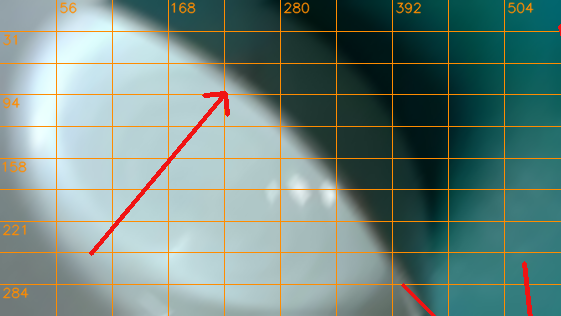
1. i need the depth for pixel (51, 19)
13.4 cm.
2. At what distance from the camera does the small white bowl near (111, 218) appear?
16.8 cm.
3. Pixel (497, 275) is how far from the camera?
13.7 cm.
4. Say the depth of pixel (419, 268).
9.5 cm.
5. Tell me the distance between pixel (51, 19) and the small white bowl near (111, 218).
5.2 cm.
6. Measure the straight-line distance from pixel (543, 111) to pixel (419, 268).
4.2 cm.
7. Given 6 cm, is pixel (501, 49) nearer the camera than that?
No.
